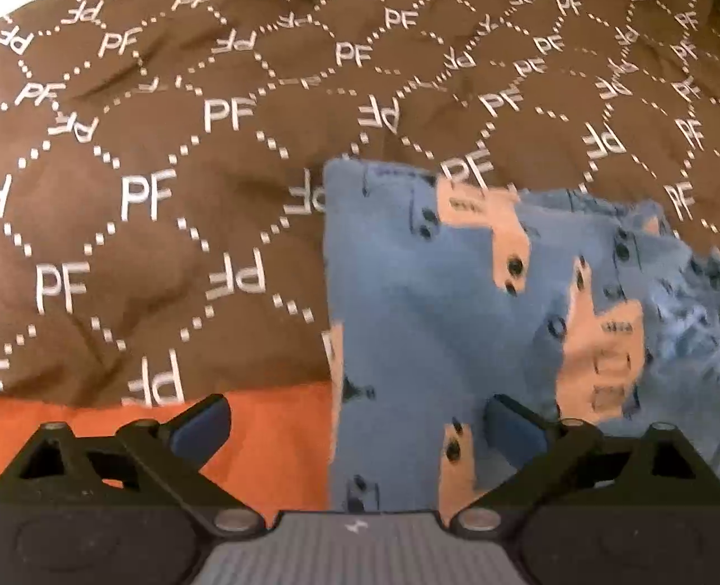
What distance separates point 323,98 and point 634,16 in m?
0.365

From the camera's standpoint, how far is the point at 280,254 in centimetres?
22.0

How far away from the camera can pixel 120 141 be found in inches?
7.98

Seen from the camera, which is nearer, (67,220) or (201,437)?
(201,437)

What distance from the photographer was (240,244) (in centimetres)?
22.0

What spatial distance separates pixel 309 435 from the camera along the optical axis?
0.566 feet

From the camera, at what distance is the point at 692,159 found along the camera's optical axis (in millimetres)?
222

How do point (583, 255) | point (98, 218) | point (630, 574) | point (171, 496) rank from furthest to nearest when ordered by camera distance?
1. point (98, 218)
2. point (583, 255)
3. point (171, 496)
4. point (630, 574)

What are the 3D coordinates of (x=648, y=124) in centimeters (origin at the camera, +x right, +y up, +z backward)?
(21.3, 12.5, -23.3)

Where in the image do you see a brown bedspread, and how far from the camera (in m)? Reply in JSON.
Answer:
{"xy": [129, 245], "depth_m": 0.193}

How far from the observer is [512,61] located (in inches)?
11.98

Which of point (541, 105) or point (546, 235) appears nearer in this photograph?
point (546, 235)

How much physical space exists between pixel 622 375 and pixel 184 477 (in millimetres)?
161

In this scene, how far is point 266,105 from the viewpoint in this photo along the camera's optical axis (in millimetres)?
238

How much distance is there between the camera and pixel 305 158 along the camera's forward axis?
0.233 meters

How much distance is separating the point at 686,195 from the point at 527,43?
0.209m

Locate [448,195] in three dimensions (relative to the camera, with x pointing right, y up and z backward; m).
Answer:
(0.038, 0.042, -0.174)

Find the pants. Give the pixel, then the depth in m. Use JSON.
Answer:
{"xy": [442, 302], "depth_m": 0.154}

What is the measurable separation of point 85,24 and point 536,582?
40.4cm
